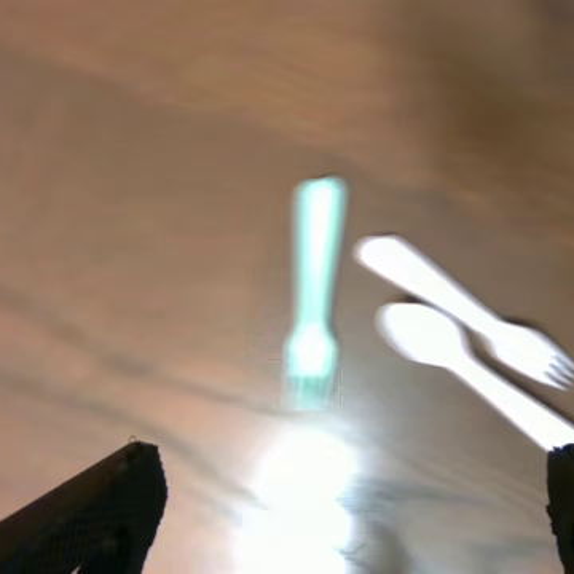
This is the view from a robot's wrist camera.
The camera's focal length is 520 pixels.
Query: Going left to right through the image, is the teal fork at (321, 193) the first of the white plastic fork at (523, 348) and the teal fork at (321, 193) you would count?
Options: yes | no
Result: yes
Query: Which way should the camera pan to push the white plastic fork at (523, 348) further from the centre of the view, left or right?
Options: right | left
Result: left
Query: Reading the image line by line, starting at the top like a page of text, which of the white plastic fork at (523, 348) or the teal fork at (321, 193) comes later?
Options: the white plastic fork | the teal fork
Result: the white plastic fork
